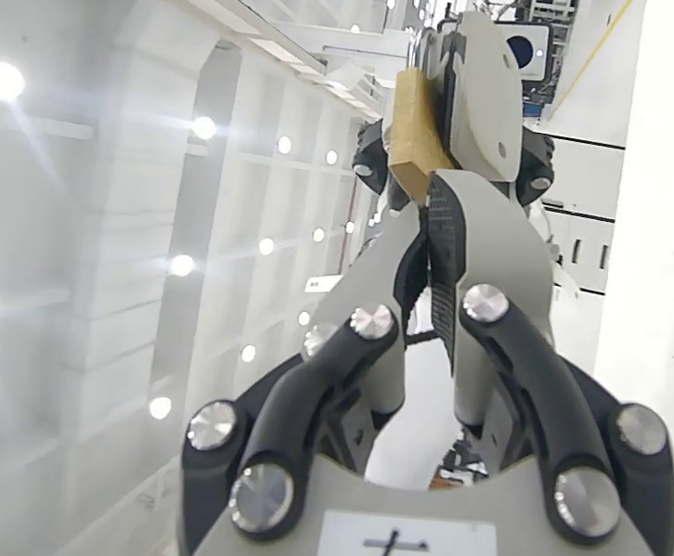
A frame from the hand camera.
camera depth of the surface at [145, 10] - 3336 mm
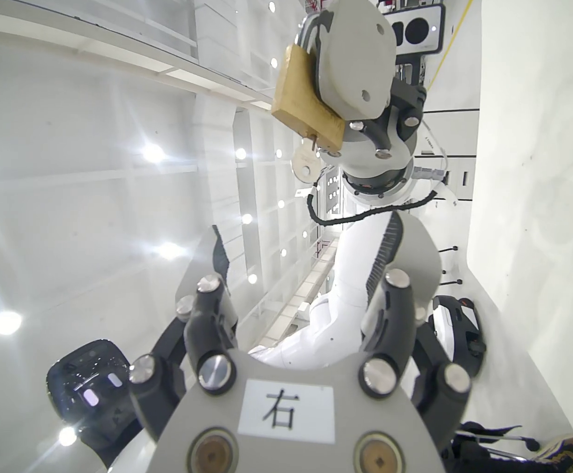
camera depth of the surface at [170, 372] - 75 mm
